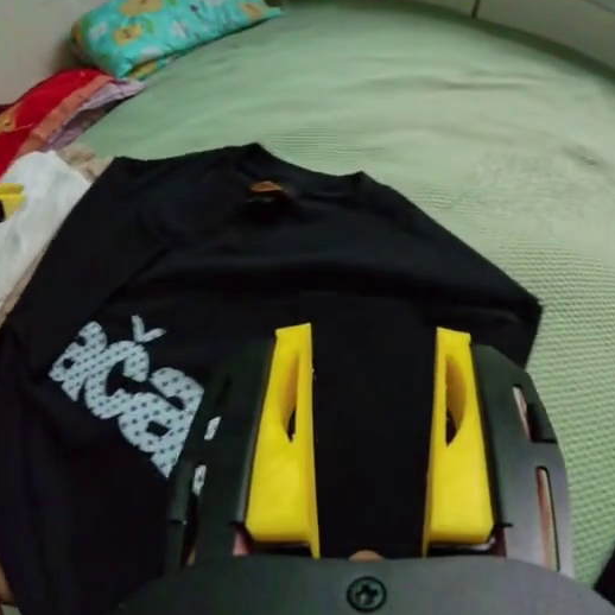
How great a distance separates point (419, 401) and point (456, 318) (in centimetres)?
7.5

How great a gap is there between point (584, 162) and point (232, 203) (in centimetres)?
50.1

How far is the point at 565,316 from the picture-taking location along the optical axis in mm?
234

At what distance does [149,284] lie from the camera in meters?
0.323

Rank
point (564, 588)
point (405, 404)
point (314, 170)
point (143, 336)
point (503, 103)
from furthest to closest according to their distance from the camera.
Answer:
point (503, 103), point (314, 170), point (143, 336), point (405, 404), point (564, 588)

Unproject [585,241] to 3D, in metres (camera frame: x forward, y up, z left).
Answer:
(0.277, 0.083, -0.301)

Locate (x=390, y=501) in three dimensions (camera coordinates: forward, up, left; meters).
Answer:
(0.189, -0.127, -0.050)

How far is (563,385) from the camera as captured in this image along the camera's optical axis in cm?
20.3

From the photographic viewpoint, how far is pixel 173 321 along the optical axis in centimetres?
29.8

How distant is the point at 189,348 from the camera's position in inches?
11.05

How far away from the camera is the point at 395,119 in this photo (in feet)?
1.408

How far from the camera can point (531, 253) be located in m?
0.275

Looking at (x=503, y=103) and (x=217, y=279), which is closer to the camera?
(x=217, y=279)

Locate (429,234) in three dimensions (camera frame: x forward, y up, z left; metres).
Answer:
(0.289, 0.070, -0.110)

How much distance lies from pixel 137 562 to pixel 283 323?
0.231 metres

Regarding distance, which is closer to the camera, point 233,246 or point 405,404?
point 405,404

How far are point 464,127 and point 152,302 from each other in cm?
46.7

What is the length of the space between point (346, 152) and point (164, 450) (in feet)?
1.222

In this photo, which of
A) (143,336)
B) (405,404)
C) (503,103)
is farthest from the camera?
(503,103)

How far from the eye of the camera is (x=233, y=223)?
0.338m

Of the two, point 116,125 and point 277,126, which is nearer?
point 277,126

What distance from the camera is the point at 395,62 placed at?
55.7 centimetres

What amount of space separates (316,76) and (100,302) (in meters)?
0.511
